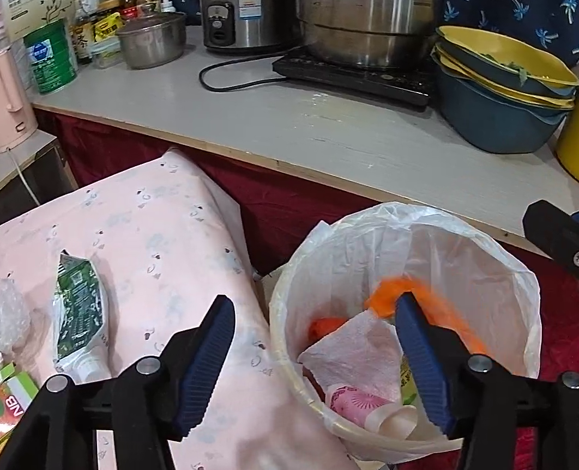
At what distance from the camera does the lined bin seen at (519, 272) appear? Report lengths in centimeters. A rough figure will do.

28cm

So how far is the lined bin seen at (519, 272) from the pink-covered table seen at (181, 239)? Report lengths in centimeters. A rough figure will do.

36cm

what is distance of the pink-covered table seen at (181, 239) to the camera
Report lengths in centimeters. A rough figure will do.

35cm

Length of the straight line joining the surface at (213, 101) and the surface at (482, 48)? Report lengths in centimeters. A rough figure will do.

47cm

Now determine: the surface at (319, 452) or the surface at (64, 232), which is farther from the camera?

The surface at (64, 232)

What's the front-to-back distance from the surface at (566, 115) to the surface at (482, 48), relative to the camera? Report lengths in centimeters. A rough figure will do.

9cm

